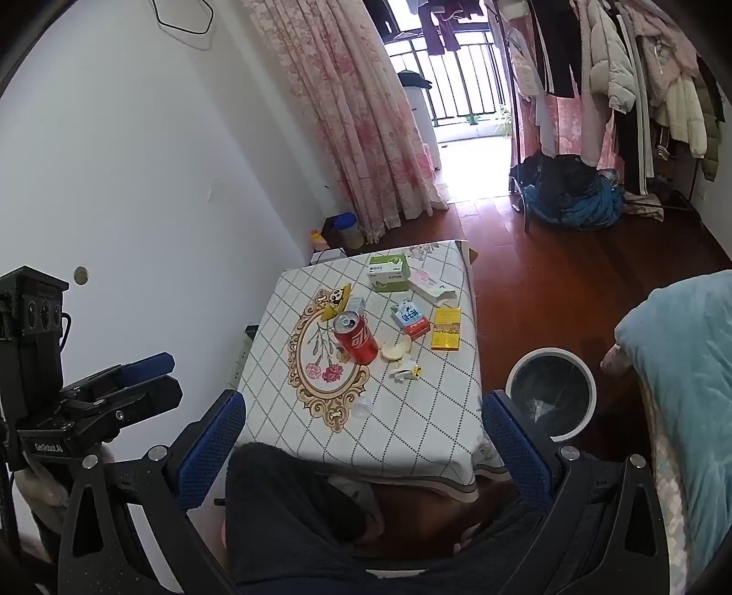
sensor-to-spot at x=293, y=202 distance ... 145.3 cm
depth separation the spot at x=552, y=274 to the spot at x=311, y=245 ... 55.8 cm
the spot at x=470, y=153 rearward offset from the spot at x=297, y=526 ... 173.4 cm
